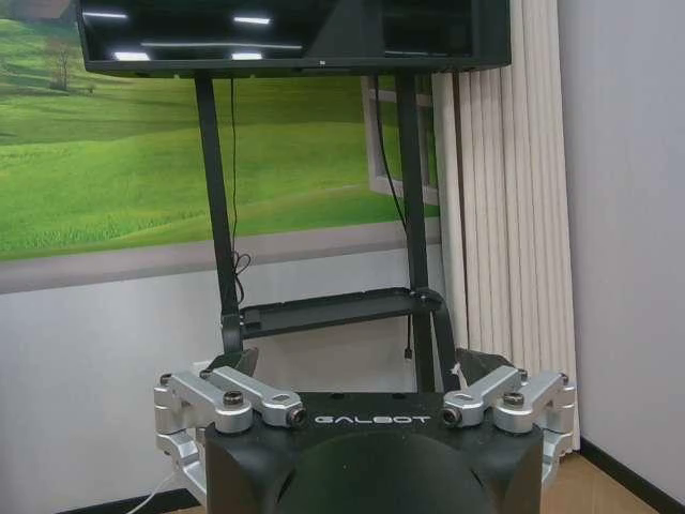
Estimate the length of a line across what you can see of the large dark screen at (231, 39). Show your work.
Actual size ≈ 96.2 cm
Opposite edges: (80, 39), (510, 39)
Apparent size = 510 - 80 = 430 px
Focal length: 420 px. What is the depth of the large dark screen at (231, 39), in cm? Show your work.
Depth = focal length · actual size / apparent size = 420 · 96.2 / 430 = 94.0 cm
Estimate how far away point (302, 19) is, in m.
0.911
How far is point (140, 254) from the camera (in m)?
1.141
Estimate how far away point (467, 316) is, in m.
1.206
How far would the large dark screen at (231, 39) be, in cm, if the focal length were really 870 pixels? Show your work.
Depth = focal length · actual size / apparent size = 870 · 96.2 / 430 = 194.6 cm
